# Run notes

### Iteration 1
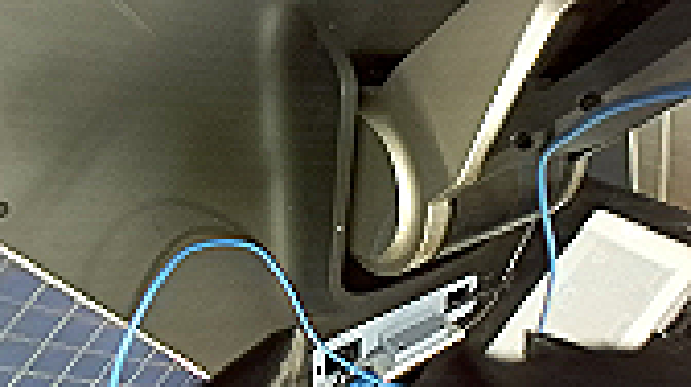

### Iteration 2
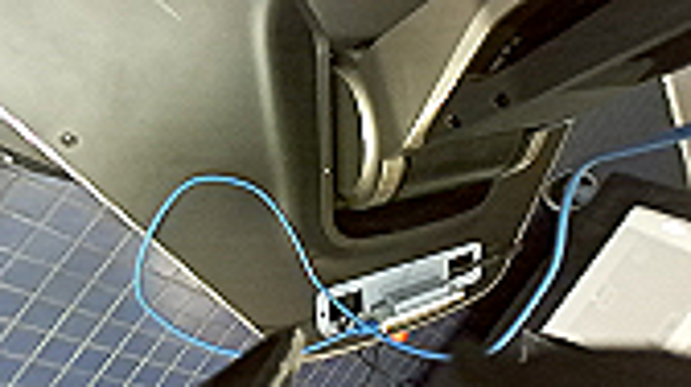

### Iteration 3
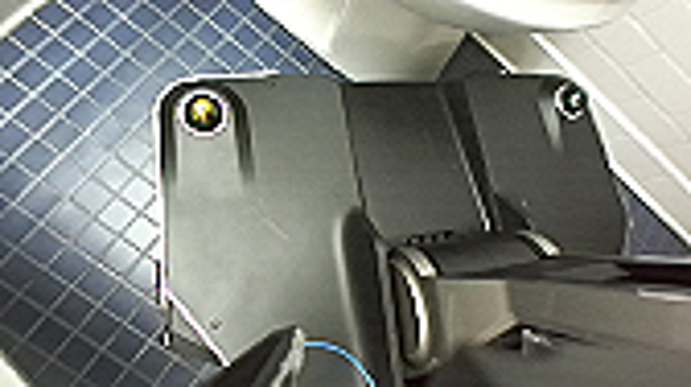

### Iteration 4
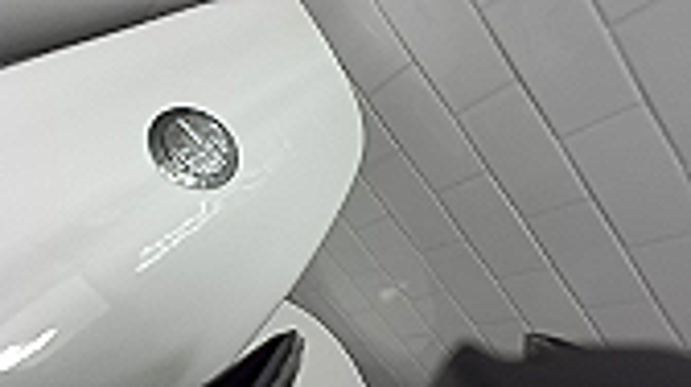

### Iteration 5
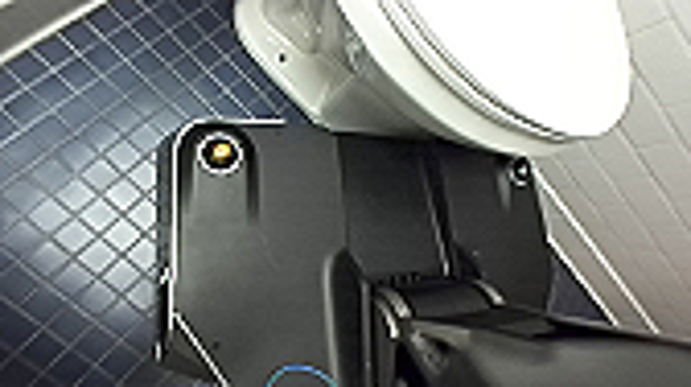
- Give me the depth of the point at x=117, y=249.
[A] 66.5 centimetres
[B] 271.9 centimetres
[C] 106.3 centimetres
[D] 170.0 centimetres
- [A] 66.5 centimetres
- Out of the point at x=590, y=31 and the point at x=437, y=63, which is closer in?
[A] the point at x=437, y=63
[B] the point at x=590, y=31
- [A] the point at x=437, y=63
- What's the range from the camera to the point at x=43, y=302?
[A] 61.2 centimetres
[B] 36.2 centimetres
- [A] 61.2 centimetres
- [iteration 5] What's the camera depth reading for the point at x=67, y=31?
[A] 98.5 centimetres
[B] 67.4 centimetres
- [B] 67.4 centimetres
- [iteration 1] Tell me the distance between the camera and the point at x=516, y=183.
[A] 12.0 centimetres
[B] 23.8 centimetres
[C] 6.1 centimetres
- [B] 23.8 centimetres
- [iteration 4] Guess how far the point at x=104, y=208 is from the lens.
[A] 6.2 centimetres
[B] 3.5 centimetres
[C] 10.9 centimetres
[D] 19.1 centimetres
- [D] 19.1 centimetres
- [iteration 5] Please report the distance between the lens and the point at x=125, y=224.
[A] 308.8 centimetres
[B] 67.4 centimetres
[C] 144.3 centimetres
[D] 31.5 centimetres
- [B] 67.4 centimetres
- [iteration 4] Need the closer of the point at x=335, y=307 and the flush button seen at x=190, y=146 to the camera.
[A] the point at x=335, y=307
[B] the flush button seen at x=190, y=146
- [B] the flush button seen at x=190, y=146
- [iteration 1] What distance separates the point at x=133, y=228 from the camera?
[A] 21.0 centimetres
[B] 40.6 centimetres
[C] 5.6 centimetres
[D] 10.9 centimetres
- [A] 21.0 centimetres
